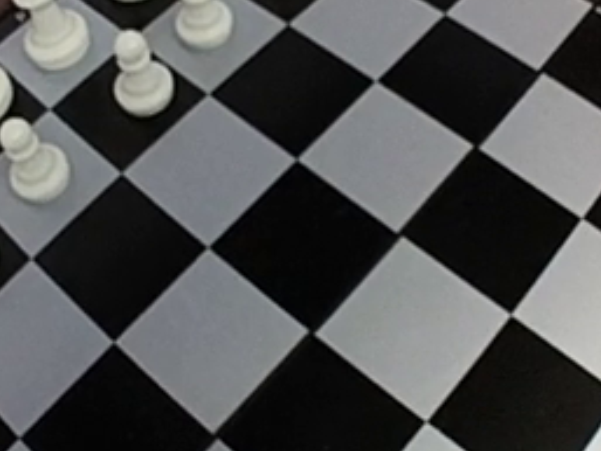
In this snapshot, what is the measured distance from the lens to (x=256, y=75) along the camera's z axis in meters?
0.207

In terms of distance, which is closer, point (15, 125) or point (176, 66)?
point (15, 125)

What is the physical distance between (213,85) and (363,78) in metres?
0.040

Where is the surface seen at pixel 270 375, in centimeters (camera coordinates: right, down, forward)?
(-0.7, 3.3, 17.1)

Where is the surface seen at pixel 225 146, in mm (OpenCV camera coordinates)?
(-19, -20, 197)

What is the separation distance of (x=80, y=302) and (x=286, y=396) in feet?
0.175

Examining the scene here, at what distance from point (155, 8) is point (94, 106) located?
37 mm

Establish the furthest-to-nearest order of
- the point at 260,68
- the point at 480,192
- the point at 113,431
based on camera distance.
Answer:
the point at 260,68, the point at 480,192, the point at 113,431

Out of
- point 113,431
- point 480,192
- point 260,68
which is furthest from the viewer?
point 260,68

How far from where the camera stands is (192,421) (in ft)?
0.547

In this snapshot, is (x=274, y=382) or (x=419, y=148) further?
(x=419, y=148)

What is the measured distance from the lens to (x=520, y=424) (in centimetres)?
16.2

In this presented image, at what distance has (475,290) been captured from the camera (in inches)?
6.94

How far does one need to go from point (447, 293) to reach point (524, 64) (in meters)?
0.071

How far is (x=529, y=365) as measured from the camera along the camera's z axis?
0.168 m

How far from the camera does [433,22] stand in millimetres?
213

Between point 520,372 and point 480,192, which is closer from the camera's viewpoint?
point 520,372

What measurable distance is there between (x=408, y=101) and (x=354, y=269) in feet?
0.162

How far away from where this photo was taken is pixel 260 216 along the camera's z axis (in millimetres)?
188

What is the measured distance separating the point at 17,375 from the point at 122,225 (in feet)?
0.146

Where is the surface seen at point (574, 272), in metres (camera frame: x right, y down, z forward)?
(0.064, 0.012, 0.176)

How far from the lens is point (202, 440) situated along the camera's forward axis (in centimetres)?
16.5

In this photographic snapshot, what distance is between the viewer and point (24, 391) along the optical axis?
17.2 cm
